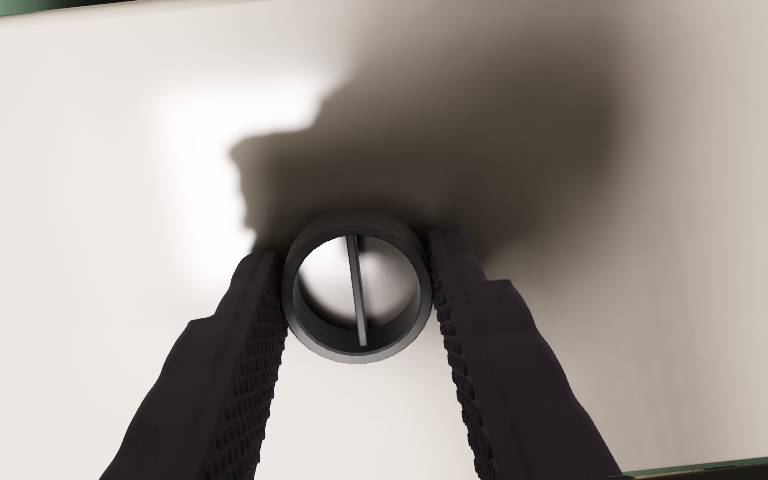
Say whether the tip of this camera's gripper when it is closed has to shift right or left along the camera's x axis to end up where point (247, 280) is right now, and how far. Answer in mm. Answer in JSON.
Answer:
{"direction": "left", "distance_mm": 28}

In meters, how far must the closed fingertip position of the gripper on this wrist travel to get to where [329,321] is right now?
0.018

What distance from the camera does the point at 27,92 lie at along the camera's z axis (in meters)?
0.188

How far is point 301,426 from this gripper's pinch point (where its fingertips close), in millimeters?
57

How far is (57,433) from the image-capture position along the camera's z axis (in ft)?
0.733

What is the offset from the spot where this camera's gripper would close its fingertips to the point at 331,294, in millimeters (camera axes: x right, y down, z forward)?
(-8, 6, 3)

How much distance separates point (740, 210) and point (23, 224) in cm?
21.3

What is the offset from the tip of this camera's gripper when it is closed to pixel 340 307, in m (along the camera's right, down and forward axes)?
(-0.005, 0.010, 0.004)

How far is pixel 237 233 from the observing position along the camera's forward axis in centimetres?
20.3

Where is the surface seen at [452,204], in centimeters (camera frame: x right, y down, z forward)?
(2.0, -1.1, 20.3)

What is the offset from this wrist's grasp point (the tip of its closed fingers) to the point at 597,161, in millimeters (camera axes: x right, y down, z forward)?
(71, -34, -8)

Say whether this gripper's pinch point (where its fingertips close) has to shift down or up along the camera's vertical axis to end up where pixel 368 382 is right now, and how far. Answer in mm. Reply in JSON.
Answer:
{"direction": "down", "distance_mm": 35}

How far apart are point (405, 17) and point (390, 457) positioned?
0.141 m

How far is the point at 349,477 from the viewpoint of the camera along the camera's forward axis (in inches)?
9.15

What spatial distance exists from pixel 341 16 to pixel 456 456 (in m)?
0.146

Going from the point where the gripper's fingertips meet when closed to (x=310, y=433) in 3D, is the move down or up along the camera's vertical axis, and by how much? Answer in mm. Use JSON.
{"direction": "down", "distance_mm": 53}

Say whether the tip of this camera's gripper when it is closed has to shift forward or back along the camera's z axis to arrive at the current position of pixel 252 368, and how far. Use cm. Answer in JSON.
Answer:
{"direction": "back", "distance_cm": 5.8}

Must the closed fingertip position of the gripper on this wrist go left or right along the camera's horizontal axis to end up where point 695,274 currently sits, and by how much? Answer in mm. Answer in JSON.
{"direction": "right", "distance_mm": 105}

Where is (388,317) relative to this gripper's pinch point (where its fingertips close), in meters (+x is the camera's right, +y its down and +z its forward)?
(0.010, 0.013, 0.006)

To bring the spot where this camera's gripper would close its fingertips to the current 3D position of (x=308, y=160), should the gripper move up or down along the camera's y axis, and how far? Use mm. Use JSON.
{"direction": "up", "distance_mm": 34}
